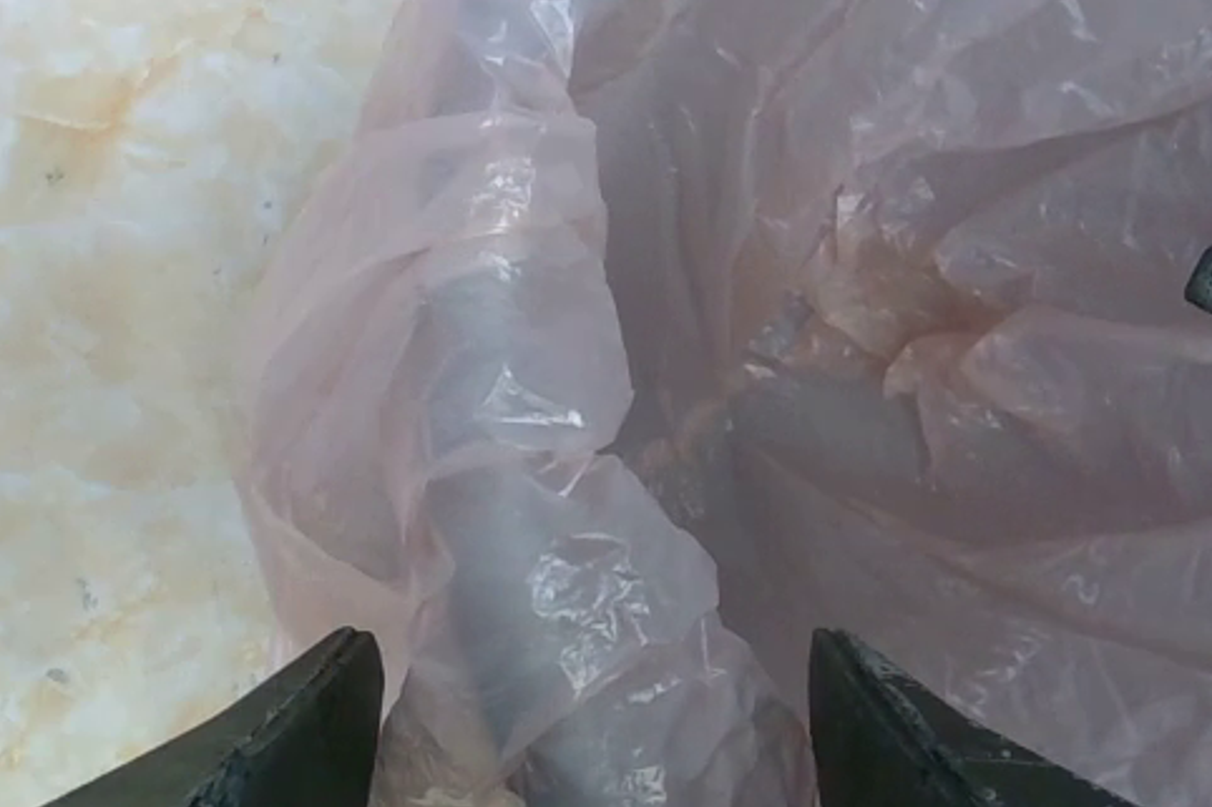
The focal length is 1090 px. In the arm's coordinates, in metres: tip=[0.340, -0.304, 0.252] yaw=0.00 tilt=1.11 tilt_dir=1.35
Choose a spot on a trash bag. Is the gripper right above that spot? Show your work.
Trash bag: at (740, 363)
Going straight down, the gripper lands at: (591, 661)
Error right in the image ≈ 0.125 m
Error up in the image ≈ 0.112 m
Image right, in the arm's axes = (cos(yaw), sin(yaw)) = (cos(0.00), sin(0.00)) = (1.000, 0.000)
Image up, in the arm's axes = (-sin(yaw), cos(yaw)) = (0.000, 1.000)
Move = error right · image right + error up · image up = 0.125 · (1.000, 0.000) + 0.112 · (0.000, 1.000) = (0.125, 0.112) m
Goal = tip + move = (0.340, -0.304) + (0.125, 0.112) = (0.465, -0.192) m
Length of the move = √(0.125² + 0.112²) = 0.168 m
Lined up (within 0.02 m)? 0.168 ≥ 0.02, so no
